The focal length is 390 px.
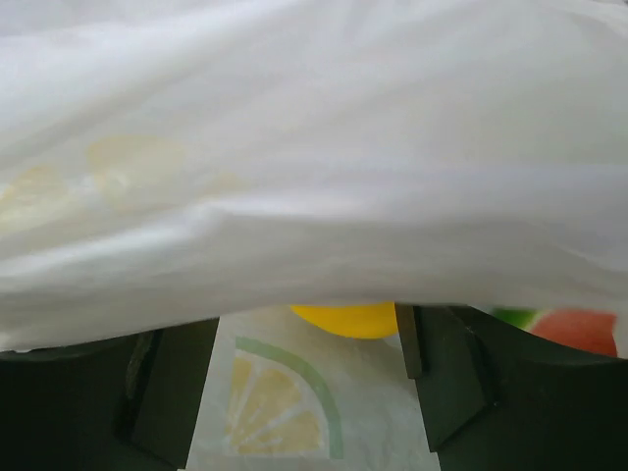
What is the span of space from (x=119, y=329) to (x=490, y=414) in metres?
0.079

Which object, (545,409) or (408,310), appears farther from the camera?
(408,310)

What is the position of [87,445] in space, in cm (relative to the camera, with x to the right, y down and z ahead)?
(-4.1, 3.8, 6.8)

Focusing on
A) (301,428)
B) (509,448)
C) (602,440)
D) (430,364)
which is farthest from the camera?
(301,428)

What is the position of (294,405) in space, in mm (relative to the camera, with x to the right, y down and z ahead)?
(-11, 91, 205)

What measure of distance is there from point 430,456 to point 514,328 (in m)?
0.133

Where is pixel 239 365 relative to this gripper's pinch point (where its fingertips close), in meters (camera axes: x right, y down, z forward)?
(-0.040, 0.056, 0.067)

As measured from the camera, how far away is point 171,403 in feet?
0.329

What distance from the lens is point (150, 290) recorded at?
0.089 metres

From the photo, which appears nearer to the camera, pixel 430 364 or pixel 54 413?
pixel 54 413

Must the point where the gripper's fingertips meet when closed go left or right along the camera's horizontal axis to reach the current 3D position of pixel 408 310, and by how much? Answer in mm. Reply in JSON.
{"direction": "right", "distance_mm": 37}

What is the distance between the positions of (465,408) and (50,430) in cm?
8.0

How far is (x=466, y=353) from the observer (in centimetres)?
8.6

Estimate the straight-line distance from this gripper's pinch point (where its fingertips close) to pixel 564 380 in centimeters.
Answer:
10.4

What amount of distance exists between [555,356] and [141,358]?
82 millimetres

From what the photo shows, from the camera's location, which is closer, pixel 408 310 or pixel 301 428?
pixel 408 310

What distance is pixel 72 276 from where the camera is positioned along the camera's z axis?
8.3cm

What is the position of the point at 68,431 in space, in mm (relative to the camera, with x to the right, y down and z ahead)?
(-41, 32, 63)

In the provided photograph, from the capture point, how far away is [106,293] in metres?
0.085

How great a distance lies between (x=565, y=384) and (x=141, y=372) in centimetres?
8.0

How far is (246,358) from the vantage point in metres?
0.220

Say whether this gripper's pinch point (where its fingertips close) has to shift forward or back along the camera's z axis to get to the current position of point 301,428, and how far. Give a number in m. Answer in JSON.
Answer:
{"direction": "forward", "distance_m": 0.049}

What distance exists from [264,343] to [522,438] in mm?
174

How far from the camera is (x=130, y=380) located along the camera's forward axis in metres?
0.078

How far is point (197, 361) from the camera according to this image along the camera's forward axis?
0.121 metres

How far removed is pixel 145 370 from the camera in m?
0.085

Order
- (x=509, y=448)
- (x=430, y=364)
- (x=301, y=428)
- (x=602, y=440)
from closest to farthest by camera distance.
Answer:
(x=602, y=440), (x=509, y=448), (x=430, y=364), (x=301, y=428)
